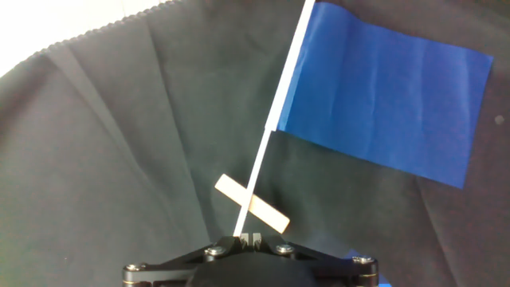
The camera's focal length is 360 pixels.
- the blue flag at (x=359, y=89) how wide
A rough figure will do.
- Probably around 191 mm.
